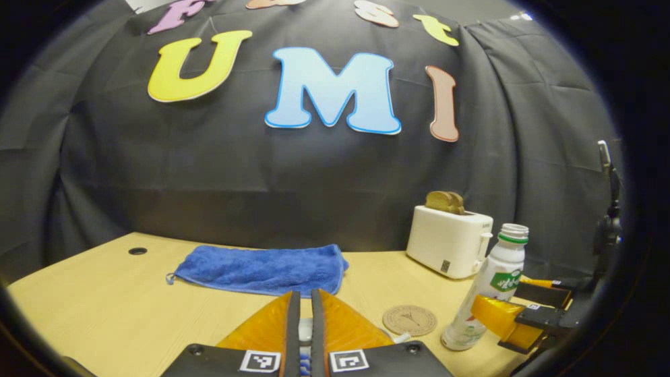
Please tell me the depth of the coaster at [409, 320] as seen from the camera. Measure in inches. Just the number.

11.1

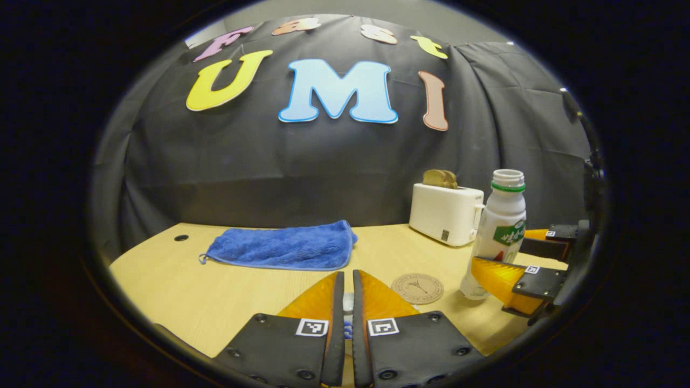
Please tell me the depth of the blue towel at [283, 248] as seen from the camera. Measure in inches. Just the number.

14.1

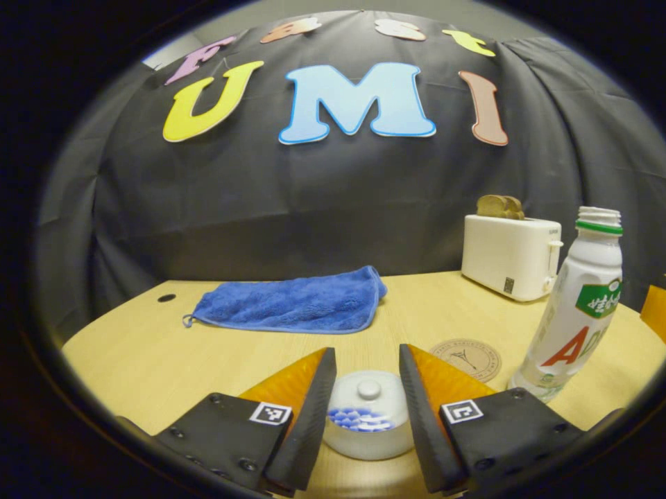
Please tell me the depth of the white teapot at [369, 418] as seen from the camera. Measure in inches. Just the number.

2.9

